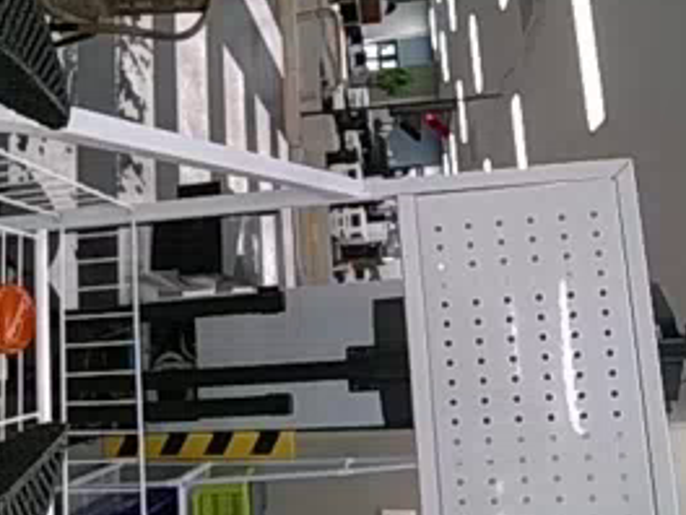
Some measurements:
Relative to the camera, the spot at pixel (x=533, y=300) sits at a depth of 0.47 meters.
The spot at pixel (x=276, y=243) is at a depth of 5.85 meters.
Of the spot at pixel (x=110, y=42) and the spot at pixel (x=632, y=6), the one farther from the camera is the spot at pixel (x=632, y=6).
The photo places the spot at pixel (x=302, y=45) at a depth of 7.67 meters.
Measured from the camera, the spot at pixel (x=313, y=321) is 2.19 meters away.
Seen from the camera, the spot at pixel (x=344, y=417) lies at a depth of 2.03 meters.
